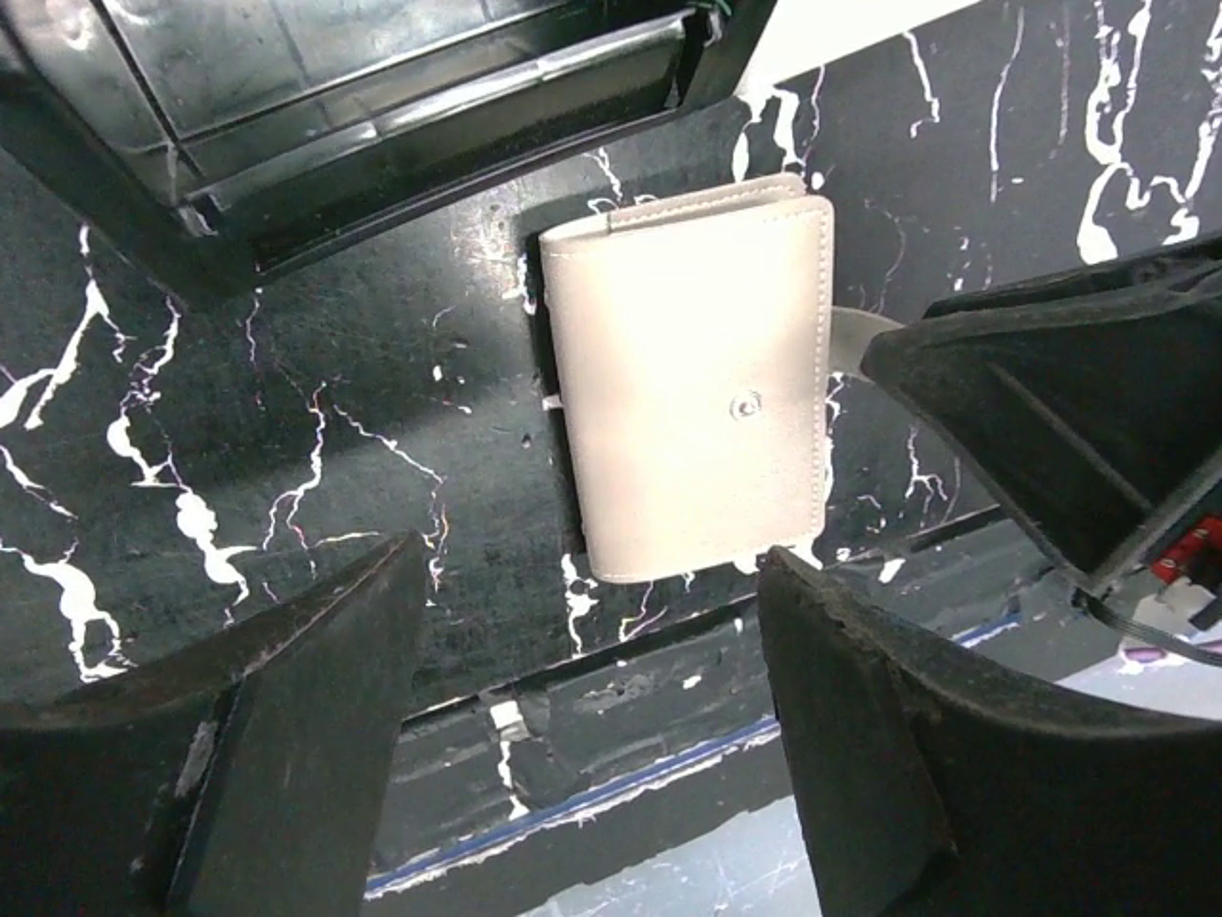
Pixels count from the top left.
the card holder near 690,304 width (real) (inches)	2.9
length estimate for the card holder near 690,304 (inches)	4.2
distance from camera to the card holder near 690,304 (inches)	7.4
